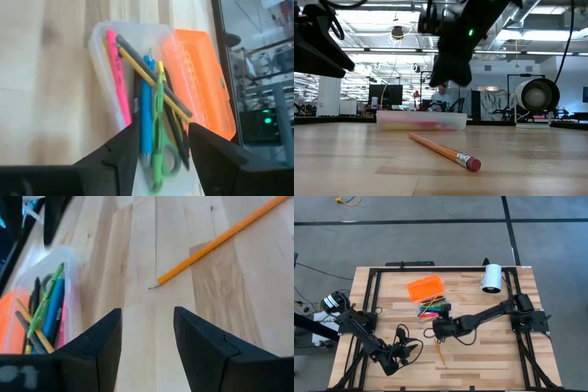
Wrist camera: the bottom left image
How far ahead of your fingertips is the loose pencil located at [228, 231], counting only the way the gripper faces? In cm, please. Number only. 11.8
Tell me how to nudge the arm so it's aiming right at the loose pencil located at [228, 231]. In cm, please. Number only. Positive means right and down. [9.2, -3.5]
